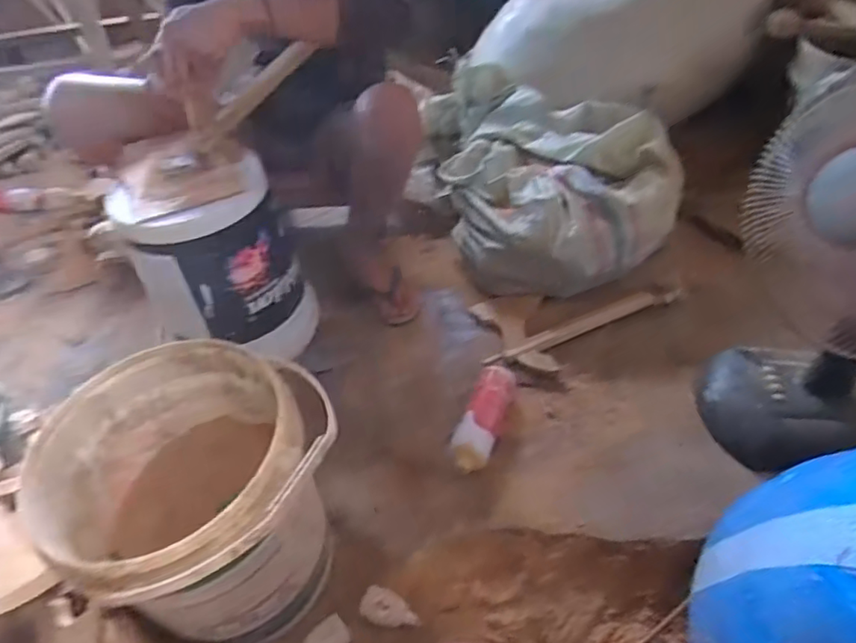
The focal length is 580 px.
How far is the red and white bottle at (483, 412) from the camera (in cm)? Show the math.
Edges: (503, 366), (461, 469)
Physical size ≈ 19.0 cm
Size in pixels = √((503 − 461)² + (469 − 366)²) = 111 px
Distance from the camera = focal length × physical size ÷ size in pixels = 580 × 19.0 ÷ 111 = 99.3 cm
